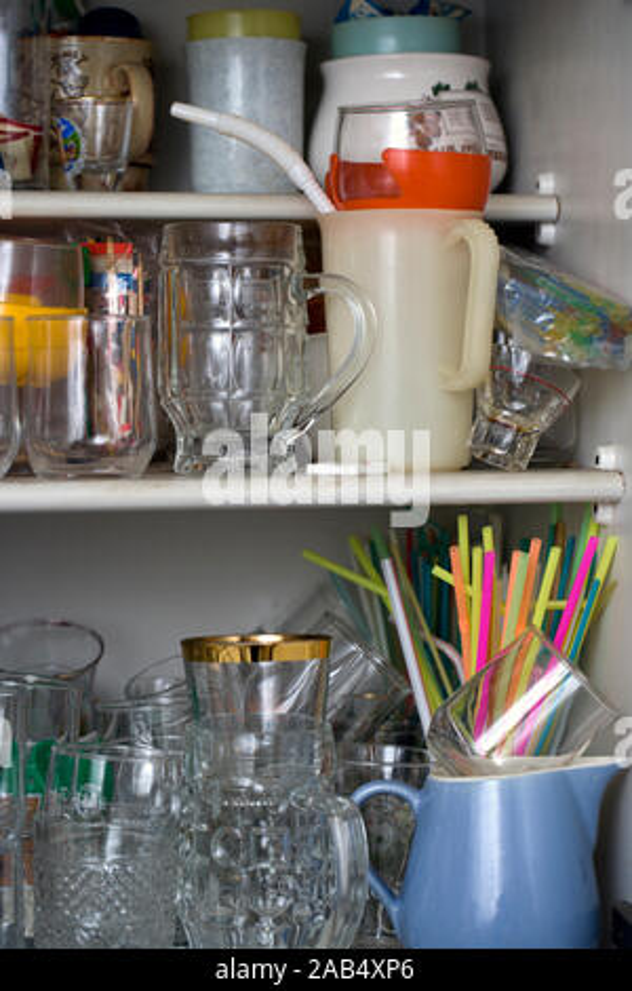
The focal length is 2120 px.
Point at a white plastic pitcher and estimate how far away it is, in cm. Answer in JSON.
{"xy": [416, 325], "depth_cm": 135.0}
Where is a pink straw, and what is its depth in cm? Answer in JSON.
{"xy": [559, 642], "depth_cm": 135.7}
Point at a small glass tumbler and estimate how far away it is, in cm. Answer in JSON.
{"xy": [108, 848], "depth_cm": 127.9}
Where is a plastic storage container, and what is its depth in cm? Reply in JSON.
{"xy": [245, 89], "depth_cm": 147.6}
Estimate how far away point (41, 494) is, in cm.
130.4
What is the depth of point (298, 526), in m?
1.69
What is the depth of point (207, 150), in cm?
148.5
